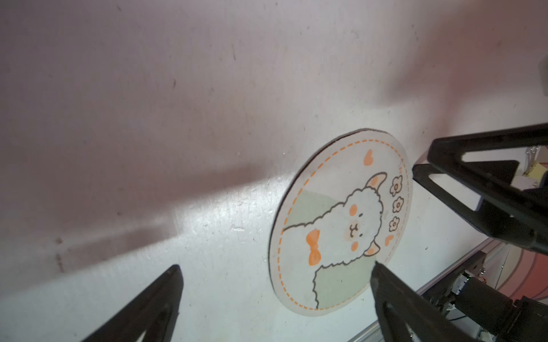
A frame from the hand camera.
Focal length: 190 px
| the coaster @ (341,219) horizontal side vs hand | right |
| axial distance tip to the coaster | 0.074 m |
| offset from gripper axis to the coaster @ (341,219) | right 0.062 m and down 0.029 m |
